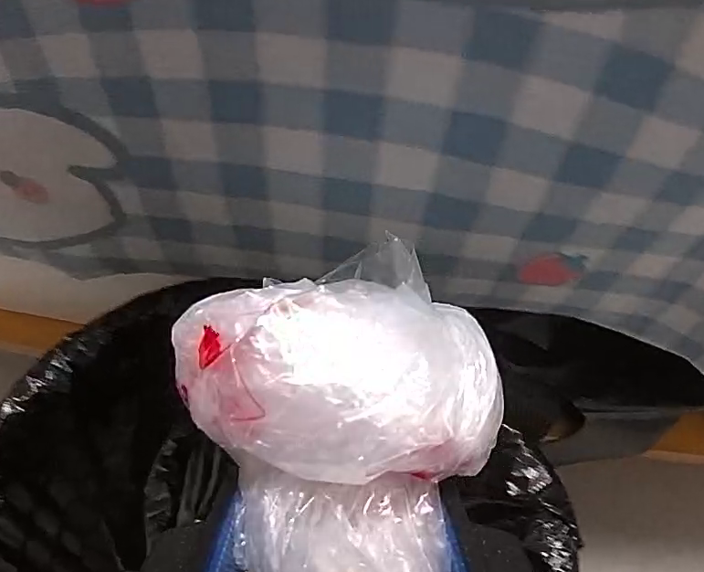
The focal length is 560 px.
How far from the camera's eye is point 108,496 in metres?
0.28

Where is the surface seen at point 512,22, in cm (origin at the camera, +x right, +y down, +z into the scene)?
(3.2, -5.4, 10.2)

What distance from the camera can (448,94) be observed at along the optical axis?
12.3 centimetres

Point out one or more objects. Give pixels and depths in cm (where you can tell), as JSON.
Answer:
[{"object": "checkered bench", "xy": [330, 72], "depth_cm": 12.3}, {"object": "black-lined trash bin", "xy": [37, 447], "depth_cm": 23.4}, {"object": "crumpled clear plastic bag", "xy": [348, 392]}]

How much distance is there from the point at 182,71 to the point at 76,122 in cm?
4.2

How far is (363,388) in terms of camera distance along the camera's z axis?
3.50 inches

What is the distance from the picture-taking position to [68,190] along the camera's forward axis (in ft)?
0.56

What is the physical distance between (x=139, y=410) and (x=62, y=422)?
1.72 inches

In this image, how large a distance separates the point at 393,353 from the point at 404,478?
0.071ft

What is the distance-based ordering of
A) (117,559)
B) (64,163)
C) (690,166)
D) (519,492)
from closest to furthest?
(690,166), (64,163), (519,492), (117,559)

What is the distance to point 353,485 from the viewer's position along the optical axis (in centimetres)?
9.0

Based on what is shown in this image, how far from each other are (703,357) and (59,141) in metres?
0.26

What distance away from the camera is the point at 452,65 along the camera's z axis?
115 millimetres

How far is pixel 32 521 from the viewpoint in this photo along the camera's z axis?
9.14 inches

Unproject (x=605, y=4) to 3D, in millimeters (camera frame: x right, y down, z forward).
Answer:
(49, -57, 93)

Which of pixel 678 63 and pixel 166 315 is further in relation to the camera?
pixel 166 315

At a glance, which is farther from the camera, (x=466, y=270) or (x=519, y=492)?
(x=519, y=492)

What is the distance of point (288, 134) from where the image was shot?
0.464ft
